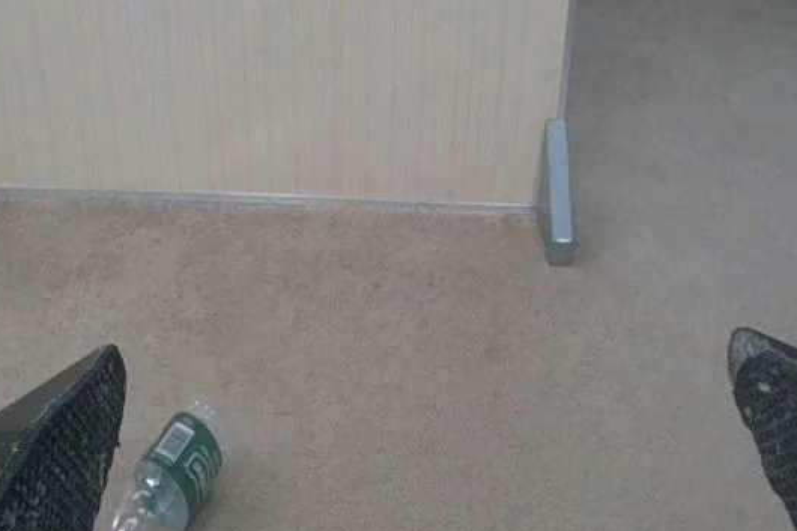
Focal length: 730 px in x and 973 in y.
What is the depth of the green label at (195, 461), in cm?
61.3
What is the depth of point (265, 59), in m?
1.010
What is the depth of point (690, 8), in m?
1.975
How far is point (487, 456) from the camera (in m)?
0.697
